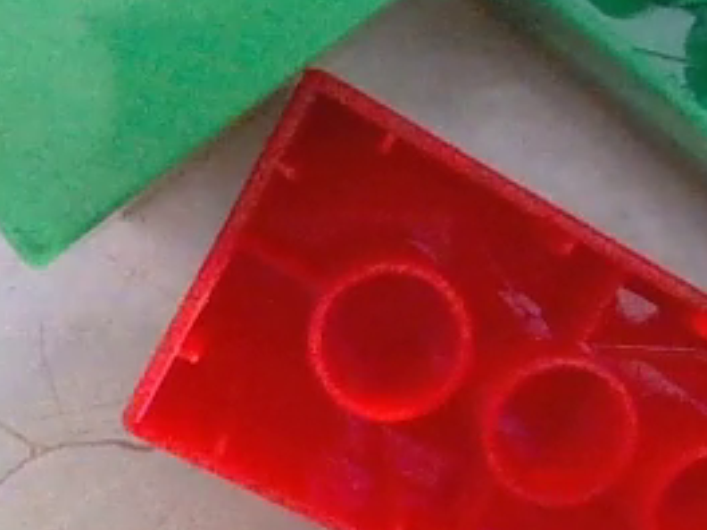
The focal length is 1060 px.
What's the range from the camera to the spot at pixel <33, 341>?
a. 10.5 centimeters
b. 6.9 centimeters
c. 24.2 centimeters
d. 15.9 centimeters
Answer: a
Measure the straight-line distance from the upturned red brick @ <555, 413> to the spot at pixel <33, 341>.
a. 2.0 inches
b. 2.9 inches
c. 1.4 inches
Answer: a
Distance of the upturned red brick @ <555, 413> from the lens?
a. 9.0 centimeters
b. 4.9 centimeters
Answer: a
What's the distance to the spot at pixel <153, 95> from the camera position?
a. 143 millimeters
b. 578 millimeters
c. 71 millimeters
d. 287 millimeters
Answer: c
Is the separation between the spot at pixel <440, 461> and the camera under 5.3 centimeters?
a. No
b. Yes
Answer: a
